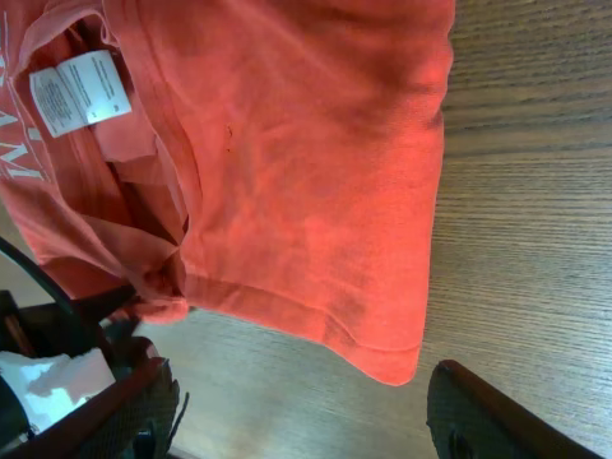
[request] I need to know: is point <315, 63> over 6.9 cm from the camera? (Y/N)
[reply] Y
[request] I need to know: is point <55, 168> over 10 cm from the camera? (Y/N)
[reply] Y
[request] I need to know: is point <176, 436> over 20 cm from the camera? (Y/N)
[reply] Y
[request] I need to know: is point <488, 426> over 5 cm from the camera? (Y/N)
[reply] Y
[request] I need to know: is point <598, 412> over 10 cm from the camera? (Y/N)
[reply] Y
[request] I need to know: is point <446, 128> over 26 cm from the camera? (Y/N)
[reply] N
